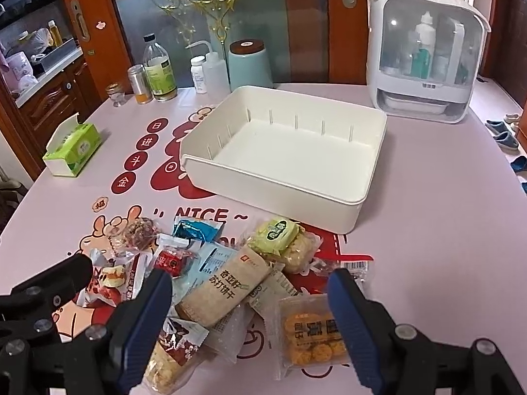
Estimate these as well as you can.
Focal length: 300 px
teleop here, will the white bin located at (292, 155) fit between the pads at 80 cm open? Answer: yes
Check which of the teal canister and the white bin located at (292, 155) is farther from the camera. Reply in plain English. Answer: The teal canister sits farther back.
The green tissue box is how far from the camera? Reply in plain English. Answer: Somewhere near 59.8 cm.
